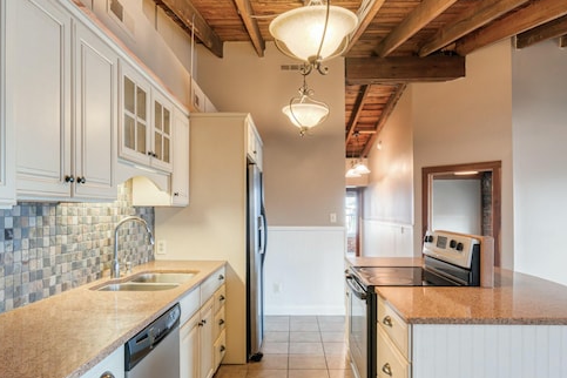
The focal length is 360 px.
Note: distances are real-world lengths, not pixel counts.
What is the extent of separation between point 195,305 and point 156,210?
1116mm

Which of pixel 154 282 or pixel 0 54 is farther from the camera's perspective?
pixel 154 282

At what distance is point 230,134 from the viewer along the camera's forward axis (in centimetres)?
295

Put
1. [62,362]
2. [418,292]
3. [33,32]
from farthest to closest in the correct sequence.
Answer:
[418,292]
[33,32]
[62,362]

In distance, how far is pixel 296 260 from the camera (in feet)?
14.2

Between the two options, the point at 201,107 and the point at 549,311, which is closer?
the point at 549,311

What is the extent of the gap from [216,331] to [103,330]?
1503mm

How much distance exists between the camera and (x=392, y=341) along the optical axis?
66.5 inches

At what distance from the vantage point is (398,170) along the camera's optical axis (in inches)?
235

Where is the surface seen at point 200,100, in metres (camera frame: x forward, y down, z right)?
(3.63, -0.90, -0.85)

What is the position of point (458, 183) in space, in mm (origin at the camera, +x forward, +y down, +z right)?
(5452, -72, 2595)

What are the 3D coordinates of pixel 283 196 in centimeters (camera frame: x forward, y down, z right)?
(440, 10, -1)

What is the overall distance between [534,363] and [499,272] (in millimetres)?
1021

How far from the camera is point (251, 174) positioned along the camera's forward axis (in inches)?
117

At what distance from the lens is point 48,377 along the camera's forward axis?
0.87m

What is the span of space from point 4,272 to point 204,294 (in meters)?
1.17

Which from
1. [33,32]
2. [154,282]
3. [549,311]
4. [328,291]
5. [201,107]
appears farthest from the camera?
[328,291]

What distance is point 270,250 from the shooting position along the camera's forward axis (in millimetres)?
4344

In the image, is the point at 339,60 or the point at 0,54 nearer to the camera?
the point at 0,54

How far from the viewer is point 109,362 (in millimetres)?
1121

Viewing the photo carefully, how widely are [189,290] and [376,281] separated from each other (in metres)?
1.07

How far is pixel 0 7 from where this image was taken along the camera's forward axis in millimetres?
1021

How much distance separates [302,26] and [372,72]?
3.17 m
